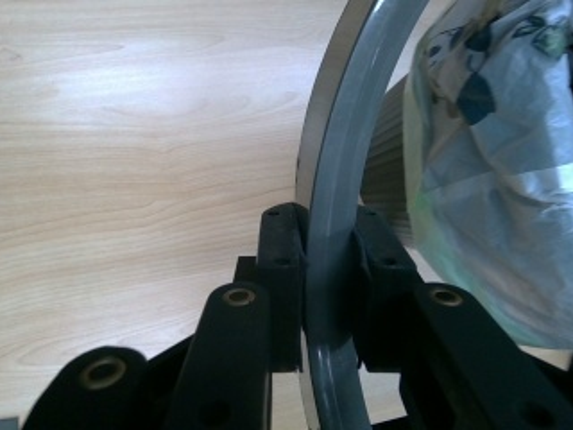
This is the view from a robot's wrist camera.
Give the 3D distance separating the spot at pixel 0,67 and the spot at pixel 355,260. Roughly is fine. 16 in
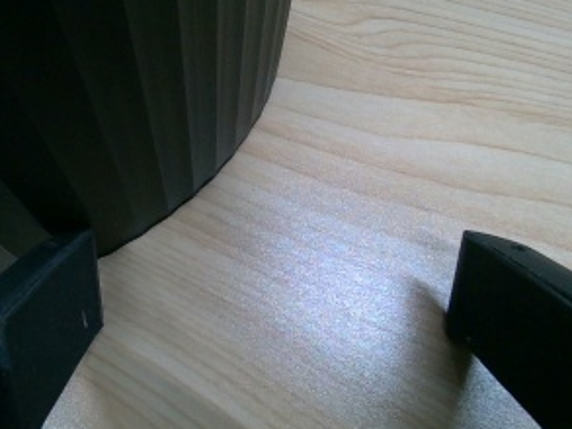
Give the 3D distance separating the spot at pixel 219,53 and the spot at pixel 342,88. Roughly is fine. 3 in
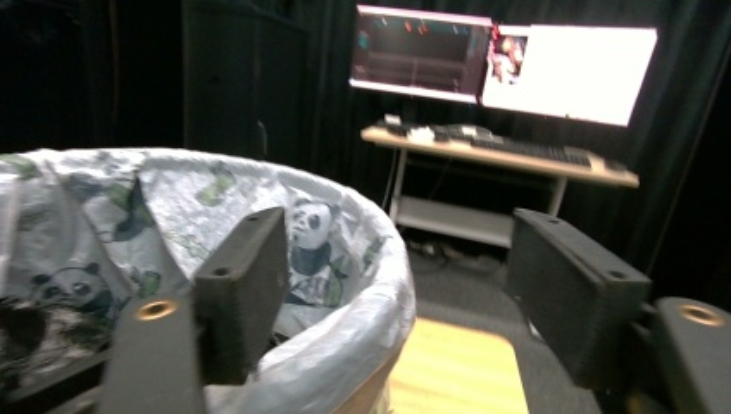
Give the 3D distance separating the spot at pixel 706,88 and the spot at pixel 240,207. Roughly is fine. 85 in
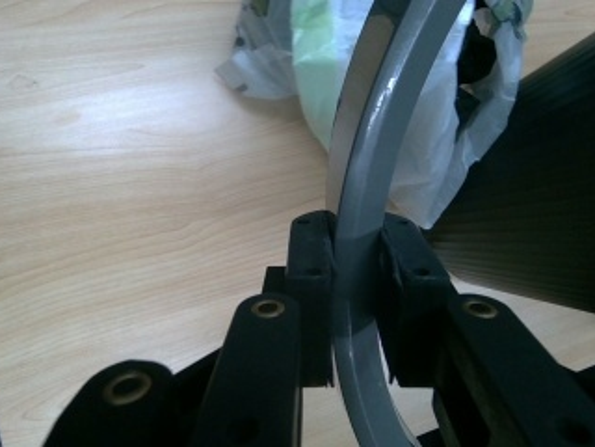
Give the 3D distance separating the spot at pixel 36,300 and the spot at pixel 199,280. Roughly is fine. 5 in
